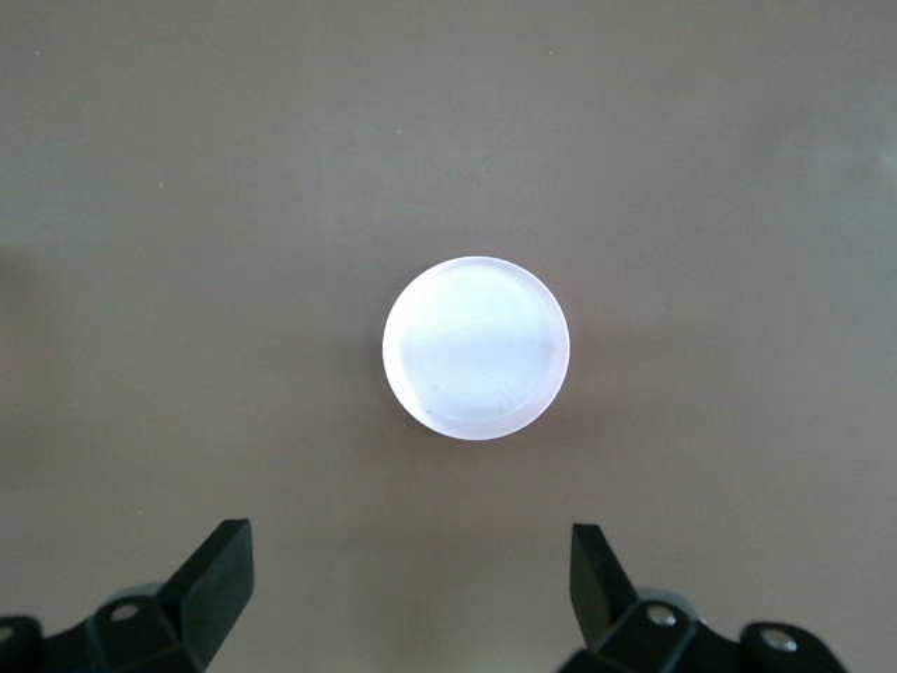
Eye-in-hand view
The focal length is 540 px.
### Can you tell me how I should move the hand, sideways, vertically and forward or back, to get to the plate at (474, 335)? Use a full sentence.
The TCP reaches the plate at (474, 335) after a tool-frame translation of 3.7 cm to the right, 1.8 cm up and 38.5 cm forward.

